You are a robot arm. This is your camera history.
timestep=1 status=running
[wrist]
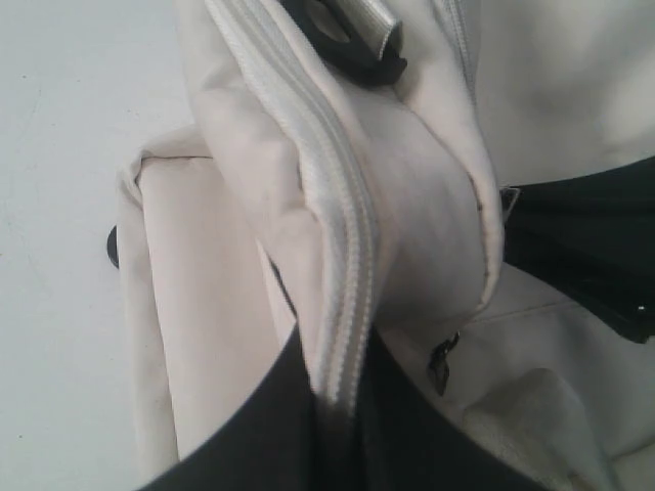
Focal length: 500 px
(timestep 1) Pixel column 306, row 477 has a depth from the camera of 0.06 m.
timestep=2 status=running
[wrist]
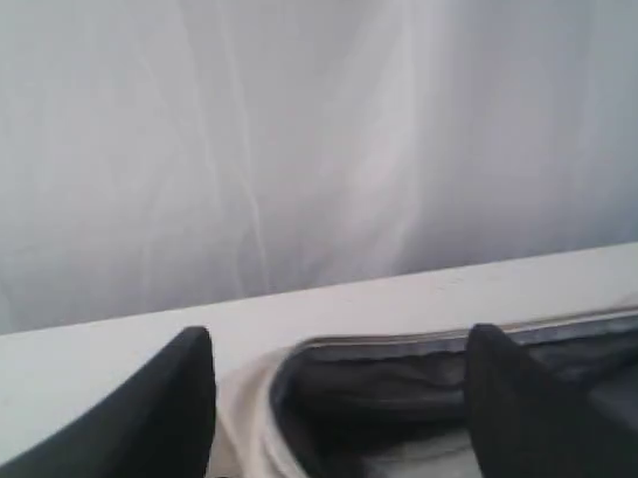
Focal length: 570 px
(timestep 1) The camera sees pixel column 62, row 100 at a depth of 0.29 m.
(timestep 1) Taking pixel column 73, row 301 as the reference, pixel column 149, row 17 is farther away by 0.12 m.
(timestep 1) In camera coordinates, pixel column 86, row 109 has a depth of 0.30 m.
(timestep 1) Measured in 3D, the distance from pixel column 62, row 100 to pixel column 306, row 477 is 0.29 m.
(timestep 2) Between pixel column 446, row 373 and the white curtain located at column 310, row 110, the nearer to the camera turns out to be pixel column 446, row 373.
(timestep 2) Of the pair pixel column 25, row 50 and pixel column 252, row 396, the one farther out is pixel column 25, row 50.
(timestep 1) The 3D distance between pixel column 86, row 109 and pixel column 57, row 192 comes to 0.06 m.
